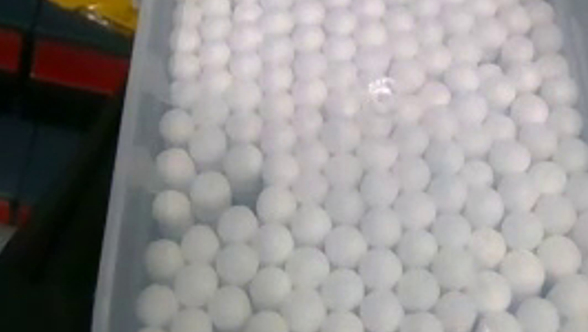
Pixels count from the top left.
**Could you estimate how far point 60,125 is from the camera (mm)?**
1077 mm

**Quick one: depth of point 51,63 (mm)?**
702 mm

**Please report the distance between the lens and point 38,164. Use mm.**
1057 mm

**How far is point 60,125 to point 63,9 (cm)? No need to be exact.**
41 cm

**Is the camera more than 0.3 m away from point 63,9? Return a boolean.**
true

